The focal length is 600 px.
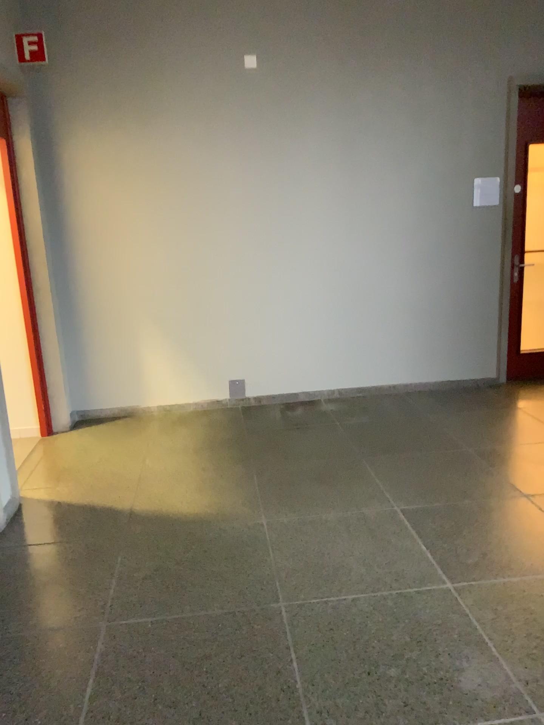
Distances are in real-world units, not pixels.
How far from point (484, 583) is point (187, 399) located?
3.01m

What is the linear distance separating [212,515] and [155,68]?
3228 millimetres

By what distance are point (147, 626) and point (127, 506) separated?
1043 mm

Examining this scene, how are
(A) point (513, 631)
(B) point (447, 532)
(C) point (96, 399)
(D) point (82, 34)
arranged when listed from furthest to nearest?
1. (C) point (96, 399)
2. (D) point (82, 34)
3. (B) point (447, 532)
4. (A) point (513, 631)

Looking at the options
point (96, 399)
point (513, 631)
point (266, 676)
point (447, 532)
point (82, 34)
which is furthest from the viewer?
point (96, 399)

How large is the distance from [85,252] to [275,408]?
1.91 m

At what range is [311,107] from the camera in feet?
14.9

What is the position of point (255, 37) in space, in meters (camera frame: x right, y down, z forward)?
(-0.12, -2.34, 4.42)

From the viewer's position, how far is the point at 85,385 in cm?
481

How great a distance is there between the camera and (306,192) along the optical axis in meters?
4.69

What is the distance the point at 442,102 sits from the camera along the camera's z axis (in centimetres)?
467

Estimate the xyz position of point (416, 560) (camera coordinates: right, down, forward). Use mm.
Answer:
(629, 891, 2588)

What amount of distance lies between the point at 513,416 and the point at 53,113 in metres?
3.96

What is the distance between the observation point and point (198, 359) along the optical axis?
4.87 meters

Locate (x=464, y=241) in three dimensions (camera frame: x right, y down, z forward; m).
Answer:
(1.59, -0.93, 4.91)

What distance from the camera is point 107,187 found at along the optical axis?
4.51m

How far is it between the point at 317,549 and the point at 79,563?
1073mm

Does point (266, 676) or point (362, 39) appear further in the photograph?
point (362, 39)

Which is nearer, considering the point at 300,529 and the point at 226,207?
the point at 300,529

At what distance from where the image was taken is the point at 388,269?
489 cm

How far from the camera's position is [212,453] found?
397cm

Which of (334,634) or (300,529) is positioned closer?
(334,634)

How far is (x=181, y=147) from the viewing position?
4.50m
